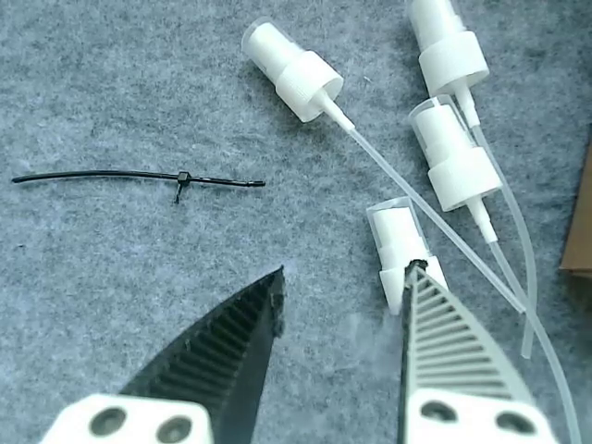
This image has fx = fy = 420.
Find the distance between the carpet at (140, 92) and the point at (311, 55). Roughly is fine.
about 8 centimetres
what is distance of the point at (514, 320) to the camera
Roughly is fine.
about 16 centimetres
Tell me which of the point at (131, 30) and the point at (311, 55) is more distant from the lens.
the point at (131, 30)
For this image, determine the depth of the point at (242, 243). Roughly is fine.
about 17 centimetres
